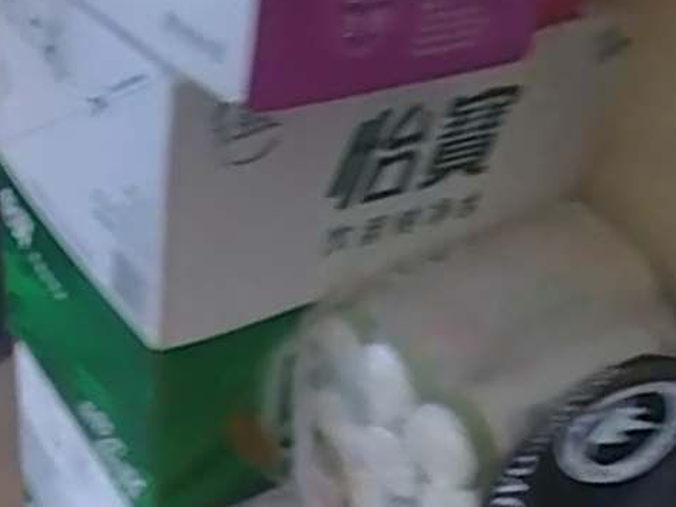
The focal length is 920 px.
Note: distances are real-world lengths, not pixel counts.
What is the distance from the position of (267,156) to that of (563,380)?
0.738 ft

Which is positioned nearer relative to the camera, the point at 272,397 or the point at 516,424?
the point at 516,424

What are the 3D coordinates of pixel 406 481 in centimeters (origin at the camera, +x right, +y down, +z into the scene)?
(4.0, 13.5, 55.8)

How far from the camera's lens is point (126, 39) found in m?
0.47

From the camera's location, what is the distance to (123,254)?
53.2cm

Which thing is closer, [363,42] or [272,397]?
[363,42]

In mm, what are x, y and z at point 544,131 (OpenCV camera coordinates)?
(153, -91, 688)

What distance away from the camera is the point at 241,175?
19.58 inches

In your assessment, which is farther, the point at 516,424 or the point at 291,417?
the point at 291,417

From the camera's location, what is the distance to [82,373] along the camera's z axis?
0.64m

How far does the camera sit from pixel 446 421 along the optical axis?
0.52m

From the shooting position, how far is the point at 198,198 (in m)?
0.48

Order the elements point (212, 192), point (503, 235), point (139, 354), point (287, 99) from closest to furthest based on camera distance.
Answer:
point (287, 99) < point (212, 192) < point (139, 354) < point (503, 235)

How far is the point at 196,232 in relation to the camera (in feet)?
1.62

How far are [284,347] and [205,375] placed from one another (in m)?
0.05

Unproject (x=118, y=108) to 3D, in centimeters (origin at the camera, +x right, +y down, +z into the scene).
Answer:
(-12.1, -8.0, 50.0)

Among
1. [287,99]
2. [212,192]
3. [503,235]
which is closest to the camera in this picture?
[287,99]

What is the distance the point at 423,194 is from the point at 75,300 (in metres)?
0.24

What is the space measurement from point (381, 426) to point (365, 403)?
0.02m

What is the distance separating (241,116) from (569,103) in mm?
283

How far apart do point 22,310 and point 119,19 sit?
335 mm

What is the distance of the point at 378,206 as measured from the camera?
22.71 inches

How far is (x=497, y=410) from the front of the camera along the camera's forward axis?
0.54 meters
